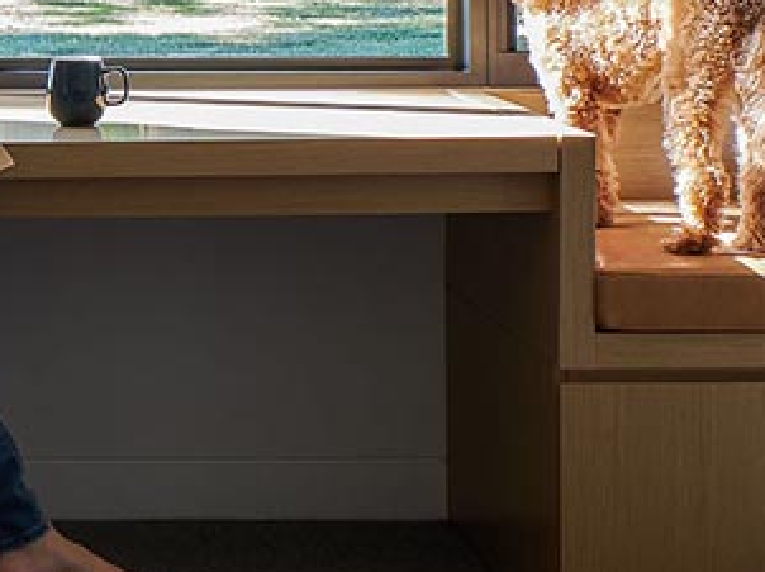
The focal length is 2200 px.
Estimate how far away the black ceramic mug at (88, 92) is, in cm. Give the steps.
Endpoints: (46, 90), (131, 90)
Actual span ~ 12.2 cm
Apparent span = 131 - 46 = 85 px
Distance = focal length * actual span / apparent span = 2200 * 12.2 / 85 = 315.8 cm
